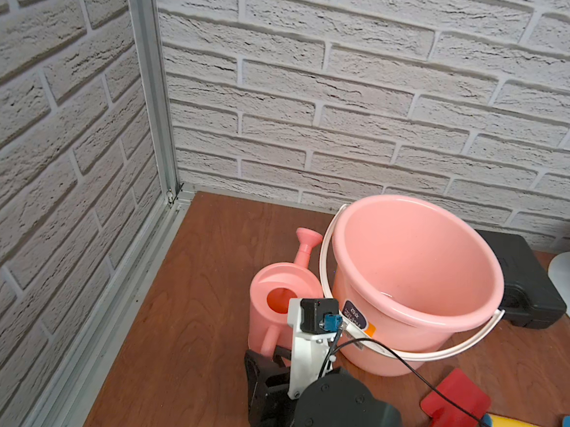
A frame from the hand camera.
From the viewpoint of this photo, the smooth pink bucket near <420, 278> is 52.9 centimetres away.
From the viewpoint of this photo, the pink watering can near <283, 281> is 44.0 centimetres away.
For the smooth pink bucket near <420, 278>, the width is 20.3 centimetres.
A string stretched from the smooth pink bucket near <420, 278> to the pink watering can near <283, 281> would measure 23.2 centimetres.
